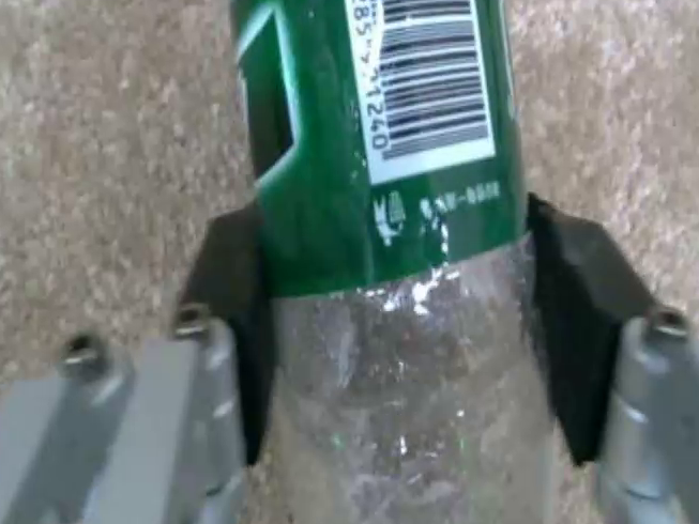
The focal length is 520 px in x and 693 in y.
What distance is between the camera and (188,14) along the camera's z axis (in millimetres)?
148

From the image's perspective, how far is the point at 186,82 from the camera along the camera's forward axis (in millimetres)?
146

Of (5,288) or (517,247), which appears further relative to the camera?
(5,288)

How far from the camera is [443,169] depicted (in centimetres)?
9.2

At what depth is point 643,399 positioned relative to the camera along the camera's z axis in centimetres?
8.4

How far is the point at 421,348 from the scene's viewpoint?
0.095 m

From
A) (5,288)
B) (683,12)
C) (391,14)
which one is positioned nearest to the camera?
(391,14)

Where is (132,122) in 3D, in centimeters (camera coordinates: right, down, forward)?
(-6.0, -2.9, 14.2)

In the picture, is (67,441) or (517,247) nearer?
(67,441)

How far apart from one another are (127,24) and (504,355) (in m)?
0.120

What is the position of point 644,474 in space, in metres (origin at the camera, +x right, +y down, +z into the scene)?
(0.048, 0.026, 0.087)

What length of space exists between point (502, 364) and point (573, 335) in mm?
13

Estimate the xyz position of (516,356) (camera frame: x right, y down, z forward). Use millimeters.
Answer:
(32, 13, 101)

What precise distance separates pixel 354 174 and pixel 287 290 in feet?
0.073

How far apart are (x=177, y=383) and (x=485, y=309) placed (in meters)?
0.055

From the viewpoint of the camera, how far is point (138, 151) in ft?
0.465

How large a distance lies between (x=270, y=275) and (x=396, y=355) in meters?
0.028

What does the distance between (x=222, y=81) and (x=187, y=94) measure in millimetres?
10

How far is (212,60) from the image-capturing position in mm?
149

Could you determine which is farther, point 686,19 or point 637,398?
point 686,19

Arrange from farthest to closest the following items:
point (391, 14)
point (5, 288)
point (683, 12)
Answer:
point (683, 12)
point (5, 288)
point (391, 14)

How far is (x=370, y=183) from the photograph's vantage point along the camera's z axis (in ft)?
0.299

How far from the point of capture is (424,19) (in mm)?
90
